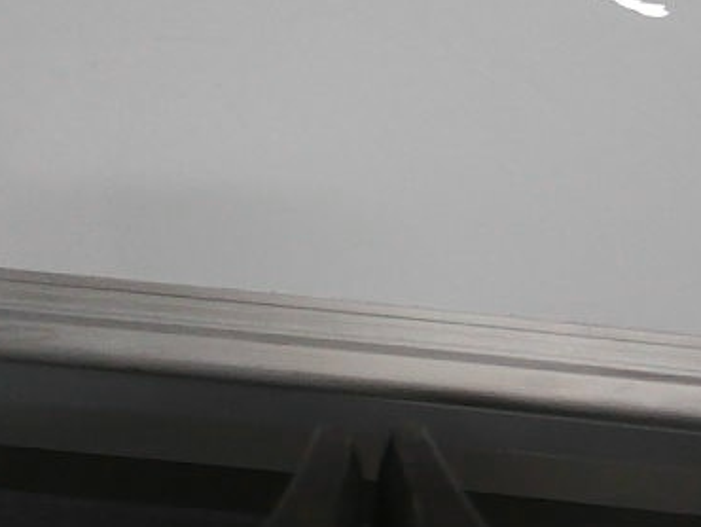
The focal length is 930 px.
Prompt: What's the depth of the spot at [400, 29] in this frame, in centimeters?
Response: Roughly 21.3 cm from the viewpoint.

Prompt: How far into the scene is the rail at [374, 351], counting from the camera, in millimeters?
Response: It's roughly 203 mm from the lens.

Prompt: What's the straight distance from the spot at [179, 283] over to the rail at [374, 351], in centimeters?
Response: Close to 4.7 cm.

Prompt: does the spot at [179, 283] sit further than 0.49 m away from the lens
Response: no

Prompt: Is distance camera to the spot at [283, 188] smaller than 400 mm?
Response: yes

